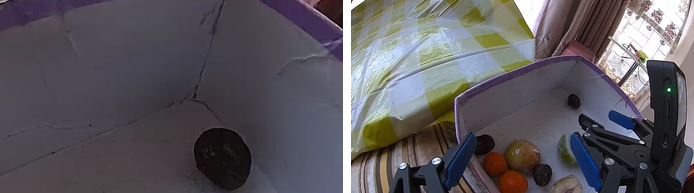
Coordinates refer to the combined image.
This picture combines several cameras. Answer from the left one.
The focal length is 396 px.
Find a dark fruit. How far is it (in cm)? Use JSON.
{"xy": [221, 157], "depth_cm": 23.8}
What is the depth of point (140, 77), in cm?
24.5
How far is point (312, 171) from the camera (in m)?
0.228
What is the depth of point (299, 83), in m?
0.213
